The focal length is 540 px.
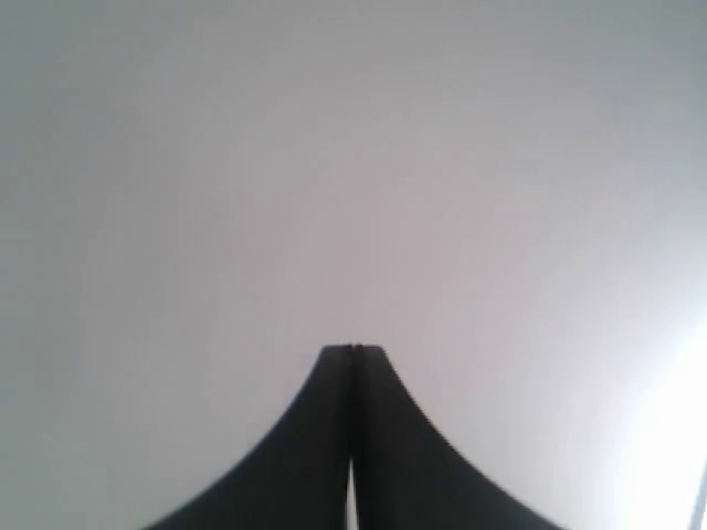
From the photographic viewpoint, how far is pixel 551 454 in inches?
22.42

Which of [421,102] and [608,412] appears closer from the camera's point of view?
[421,102]

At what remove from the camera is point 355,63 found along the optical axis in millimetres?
498

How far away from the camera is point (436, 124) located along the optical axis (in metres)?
0.515

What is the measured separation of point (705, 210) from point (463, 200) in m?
0.250

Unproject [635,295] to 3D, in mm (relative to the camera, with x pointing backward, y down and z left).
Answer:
(-558, 56, -289)

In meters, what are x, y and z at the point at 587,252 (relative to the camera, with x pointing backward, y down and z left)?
(-0.550, 0.012, -0.237)

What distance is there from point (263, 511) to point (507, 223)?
50.7 cm

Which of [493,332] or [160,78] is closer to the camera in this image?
[160,78]

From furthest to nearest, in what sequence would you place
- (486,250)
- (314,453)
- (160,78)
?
(486,250), (160,78), (314,453)

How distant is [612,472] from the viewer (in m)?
0.577

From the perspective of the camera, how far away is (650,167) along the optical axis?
54.5 cm

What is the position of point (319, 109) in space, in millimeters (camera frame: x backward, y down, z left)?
(-499, -120, 29)

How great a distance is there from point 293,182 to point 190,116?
10.8cm

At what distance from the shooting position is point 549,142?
21.02 inches

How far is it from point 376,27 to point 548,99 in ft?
0.590

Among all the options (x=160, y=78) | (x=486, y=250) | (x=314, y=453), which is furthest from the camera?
(x=486, y=250)

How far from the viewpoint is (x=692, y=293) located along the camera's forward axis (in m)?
0.563

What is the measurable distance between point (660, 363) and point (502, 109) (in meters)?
0.312

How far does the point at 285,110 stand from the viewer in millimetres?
496

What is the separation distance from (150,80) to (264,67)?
0.100m

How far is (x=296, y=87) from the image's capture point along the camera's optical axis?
49.5 cm

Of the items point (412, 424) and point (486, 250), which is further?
point (486, 250)
